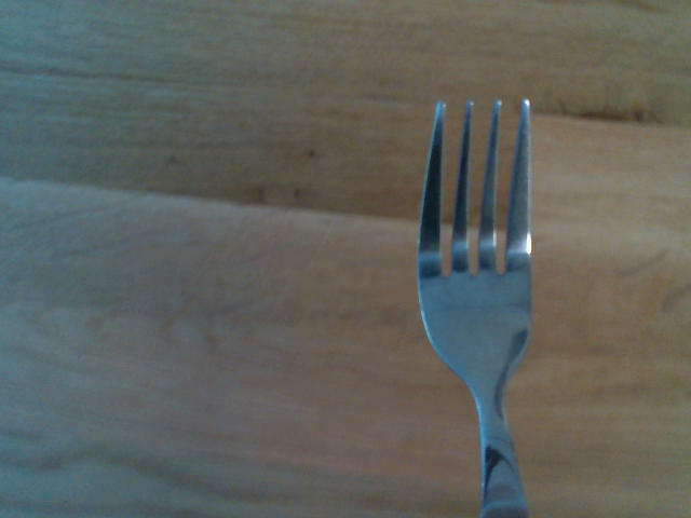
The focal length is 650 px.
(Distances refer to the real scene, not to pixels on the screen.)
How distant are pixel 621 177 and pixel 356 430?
5.49 inches

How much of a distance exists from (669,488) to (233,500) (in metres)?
0.15

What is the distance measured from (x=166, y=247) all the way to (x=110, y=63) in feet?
0.27

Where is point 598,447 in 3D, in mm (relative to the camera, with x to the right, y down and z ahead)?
(90, 69, 235)

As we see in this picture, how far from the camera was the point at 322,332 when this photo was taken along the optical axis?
250mm

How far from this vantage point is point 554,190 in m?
0.25

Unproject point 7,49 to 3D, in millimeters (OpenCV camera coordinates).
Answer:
(-144, -87, 280)

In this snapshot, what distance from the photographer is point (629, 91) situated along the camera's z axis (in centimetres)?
26.0

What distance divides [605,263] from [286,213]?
0.404 ft

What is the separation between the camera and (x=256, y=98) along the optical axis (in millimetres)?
268

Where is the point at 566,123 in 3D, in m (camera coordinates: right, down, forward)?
(0.086, -0.051, 0.259)

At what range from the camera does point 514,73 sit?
10.40 inches

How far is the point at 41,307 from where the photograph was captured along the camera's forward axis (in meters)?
0.26

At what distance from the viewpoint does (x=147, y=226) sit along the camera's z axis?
0.26 m

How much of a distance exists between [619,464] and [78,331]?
20.6cm

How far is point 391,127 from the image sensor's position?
263 millimetres

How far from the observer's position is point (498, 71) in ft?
0.87

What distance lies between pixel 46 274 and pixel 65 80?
0.08 metres
